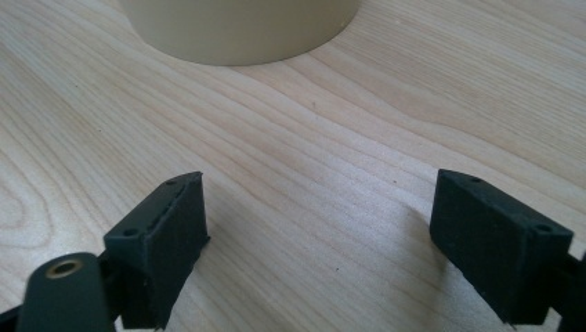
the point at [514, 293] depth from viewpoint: 2.5 inches.
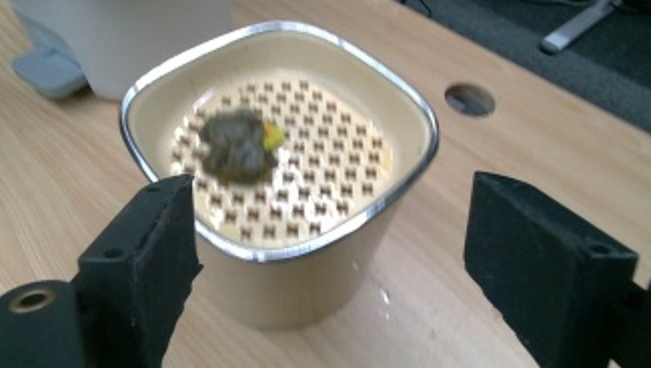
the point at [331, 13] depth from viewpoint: 19.9 inches.
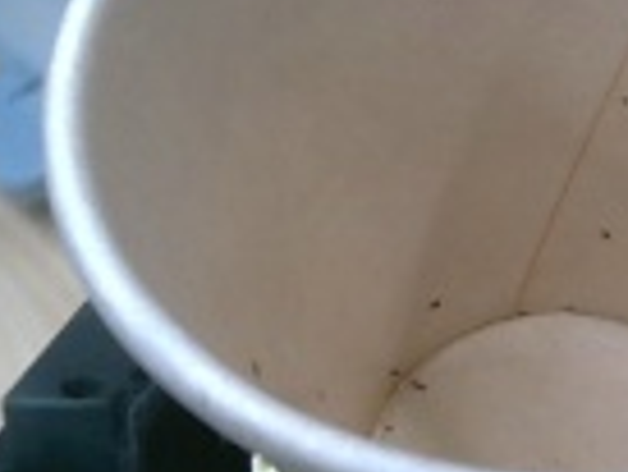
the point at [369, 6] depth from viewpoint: 3.7 inches.
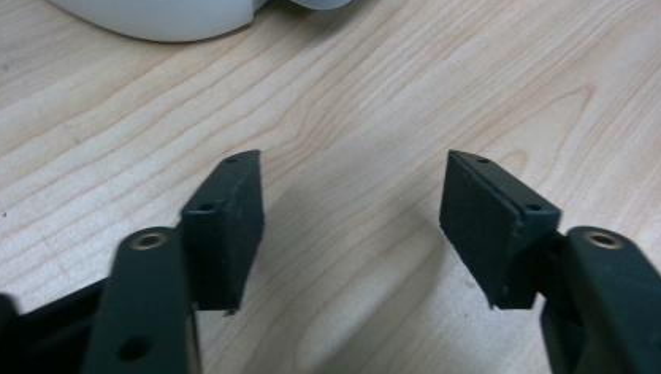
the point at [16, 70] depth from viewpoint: 5.0 inches.
